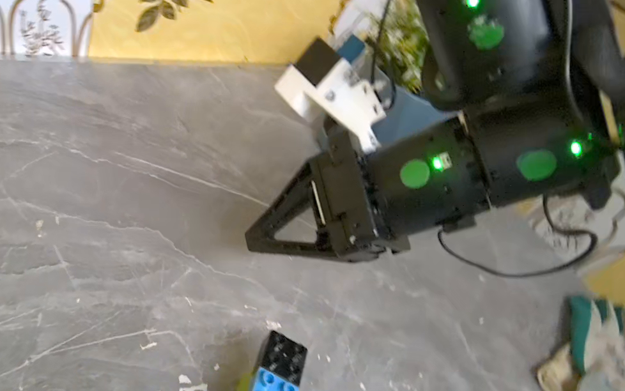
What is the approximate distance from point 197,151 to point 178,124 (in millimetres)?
50

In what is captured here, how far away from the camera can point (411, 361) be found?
0.448 metres

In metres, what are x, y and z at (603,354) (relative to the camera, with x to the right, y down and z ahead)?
(0.305, 0.167, 0.552)

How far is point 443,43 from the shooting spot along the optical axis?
200 mm

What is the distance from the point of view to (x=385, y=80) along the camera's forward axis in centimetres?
55.2

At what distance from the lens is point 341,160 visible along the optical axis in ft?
0.764

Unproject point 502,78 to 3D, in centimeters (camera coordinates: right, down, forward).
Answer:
(7.2, -4.3, 20.2)

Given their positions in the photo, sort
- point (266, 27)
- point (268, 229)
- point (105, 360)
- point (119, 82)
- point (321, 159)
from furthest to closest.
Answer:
point (266, 27), point (119, 82), point (105, 360), point (268, 229), point (321, 159)

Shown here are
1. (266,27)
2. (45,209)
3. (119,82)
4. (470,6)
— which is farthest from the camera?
(266,27)

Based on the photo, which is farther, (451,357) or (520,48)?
(451,357)

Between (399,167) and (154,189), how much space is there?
29.5cm

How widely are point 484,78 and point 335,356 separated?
28.0 centimetres

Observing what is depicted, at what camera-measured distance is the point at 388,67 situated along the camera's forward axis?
0.561 m

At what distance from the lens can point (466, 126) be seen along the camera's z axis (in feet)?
0.748

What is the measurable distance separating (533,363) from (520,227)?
0.771 feet

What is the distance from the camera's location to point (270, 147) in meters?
0.584

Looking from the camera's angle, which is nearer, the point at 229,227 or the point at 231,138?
the point at 229,227

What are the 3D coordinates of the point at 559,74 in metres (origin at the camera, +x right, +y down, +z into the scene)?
(0.093, -0.043, 0.204)

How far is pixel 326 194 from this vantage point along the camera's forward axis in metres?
0.235

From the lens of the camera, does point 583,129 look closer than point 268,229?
Yes

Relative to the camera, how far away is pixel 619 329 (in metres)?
0.596

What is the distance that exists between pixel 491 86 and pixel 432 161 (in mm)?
39

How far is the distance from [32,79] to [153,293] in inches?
12.20
